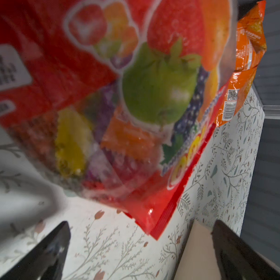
In the camera on the hand, the red packet at (86,84) is how much up or down from the gripper center line? [m]
0.078 up

Does the end effector have to travel left to line up with the red packet at (86,84)? Answer yes or no.
Yes

How far into the scene is the red packet at (86,84), counting from the camera? [m] Digits only.
0.066

